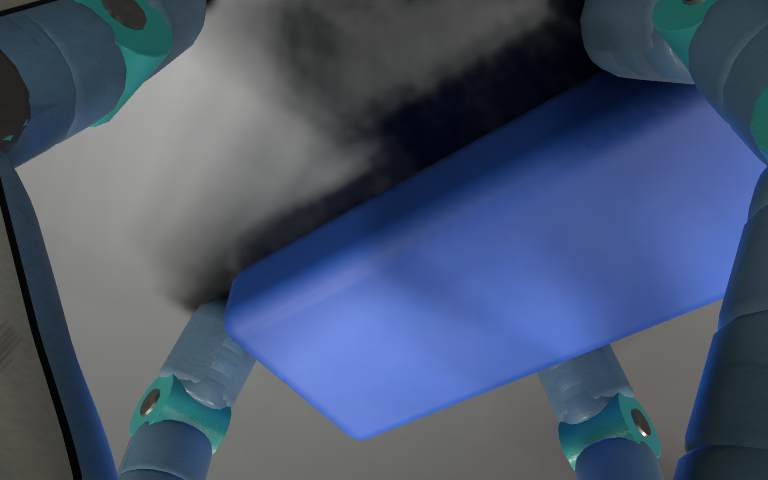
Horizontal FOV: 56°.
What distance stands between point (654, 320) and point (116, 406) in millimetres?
124

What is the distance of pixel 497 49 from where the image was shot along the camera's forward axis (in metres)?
0.11

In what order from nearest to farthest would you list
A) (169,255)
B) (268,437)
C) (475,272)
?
(475,272) → (169,255) → (268,437)

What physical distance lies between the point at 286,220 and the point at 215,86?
0.096 feet

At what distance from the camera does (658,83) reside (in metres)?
0.10

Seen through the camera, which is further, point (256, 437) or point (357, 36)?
point (256, 437)

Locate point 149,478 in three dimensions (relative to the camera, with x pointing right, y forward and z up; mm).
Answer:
(-39, 121, -40)

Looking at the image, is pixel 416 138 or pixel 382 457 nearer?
pixel 416 138

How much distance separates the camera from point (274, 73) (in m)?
0.12

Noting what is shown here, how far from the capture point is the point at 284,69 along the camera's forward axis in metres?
0.12

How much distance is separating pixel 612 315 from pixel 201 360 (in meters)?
0.07

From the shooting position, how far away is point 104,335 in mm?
158

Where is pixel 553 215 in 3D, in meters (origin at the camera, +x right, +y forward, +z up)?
(0.026, 0.111, 0.004)

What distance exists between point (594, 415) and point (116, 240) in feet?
0.32

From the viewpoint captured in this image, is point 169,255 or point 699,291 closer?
point 699,291

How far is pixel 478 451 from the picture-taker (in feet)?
0.60

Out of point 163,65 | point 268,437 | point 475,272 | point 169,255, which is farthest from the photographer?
point 268,437

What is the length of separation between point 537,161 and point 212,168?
0.06m

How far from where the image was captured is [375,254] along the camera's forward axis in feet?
0.39

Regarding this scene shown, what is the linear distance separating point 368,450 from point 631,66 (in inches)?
4.79

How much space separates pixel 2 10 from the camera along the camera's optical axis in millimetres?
70

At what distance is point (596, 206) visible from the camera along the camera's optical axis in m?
0.11

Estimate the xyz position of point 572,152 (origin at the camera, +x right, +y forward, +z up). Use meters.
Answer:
(0.027, 0.105, 0.013)
